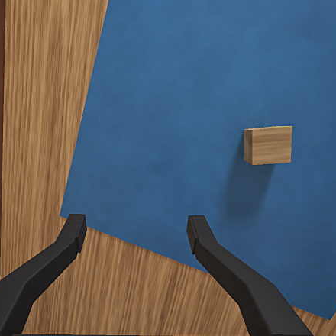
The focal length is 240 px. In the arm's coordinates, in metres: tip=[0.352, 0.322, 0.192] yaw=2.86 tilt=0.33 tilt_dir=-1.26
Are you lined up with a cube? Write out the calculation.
Cube: pixel (268, 145)
Spot straight below the gripper: (157, 179)
Gap right in the image ≈ 0.110 m
Gap up in the image ≈ 0.047 m
Image right, in the arm's axes = (cos(yaw), sin(yaw)) = (cos(2.86), sin(2.86)) = (-0.961, 0.278)
Image up, in the arm's axes = (-sin(yaw), cos(yaw)) = (-0.278, -0.961)
Move = gap right * image right + gap up * image up = 0.110 * (-0.961, 0.278) + 0.047 * (-0.278, -0.961) = (-0.119, -0.015) m
Target = tip + move = (0.352, 0.322) + (-0.119, -0.015) = (0.233, 0.307) m
Distance to move = sqrt((-0.119)^2 + (-0.015)^2) = 0.120 m
Lined up (within 0.02 m)? 0.120 >= 0.02, so no
